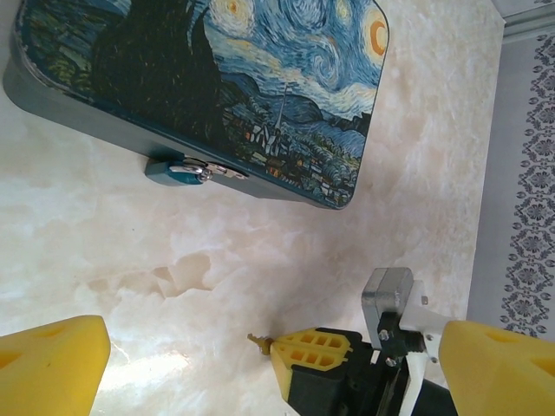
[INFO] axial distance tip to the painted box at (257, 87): 9.0 cm.
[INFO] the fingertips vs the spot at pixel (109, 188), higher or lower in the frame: Lower.
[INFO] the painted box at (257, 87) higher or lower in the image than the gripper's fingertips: Higher.
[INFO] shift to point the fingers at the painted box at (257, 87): Left: 0.8 cm and up: 5.5 cm.
